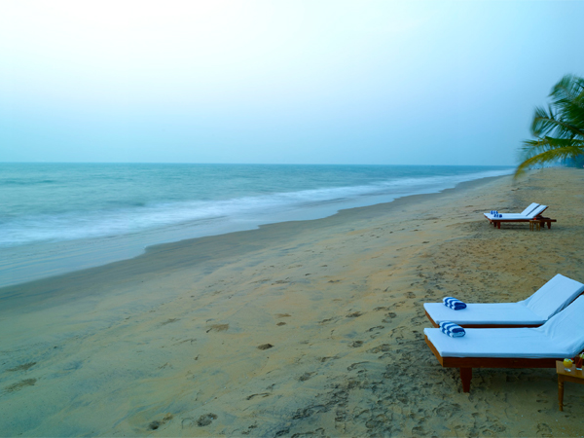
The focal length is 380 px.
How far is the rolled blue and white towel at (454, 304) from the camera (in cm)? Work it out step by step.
Edge pixels: (442, 299), (466, 307)
True size ~ 29.4 cm
Size in pixels = sqrt((466 - 442)**2 + (307 - 299)**2) = 25 px
Depth = focal length * true size / size in pixels = 380 * 29.4 / 25 = 446.9 cm
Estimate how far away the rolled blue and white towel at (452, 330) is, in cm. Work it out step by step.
Edge pixels: (439, 326), (465, 334)
True size ~ 26.6 cm
Size in pixels = sqrt((465 - 439)**2 + (334 - 326)**2) = 27 px
Depth = focal length * true size / size in pixels = 380 * 26.6 / 27 = 374.4 cm
